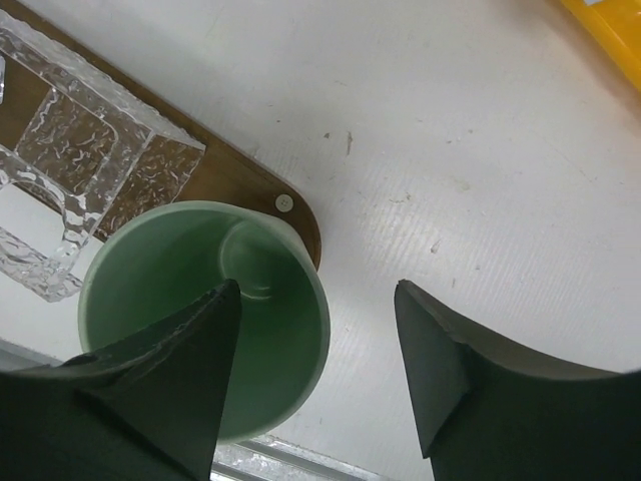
Does the green cup near column 172, row 269 lie farther from the camera than the surface at column 491, row 362?
Yes.
How far into the scene is the surface at column 375, row 316, counting from the camera?
~0.292 meters.
Work out how far the green cup near column 172, row 269 is from the surface at column 501, row 252.
~0.225 meters.
What is the direct line distance between the surface at column 191, row 384 and the surface at column 491, row 362?
~0.068 meters.
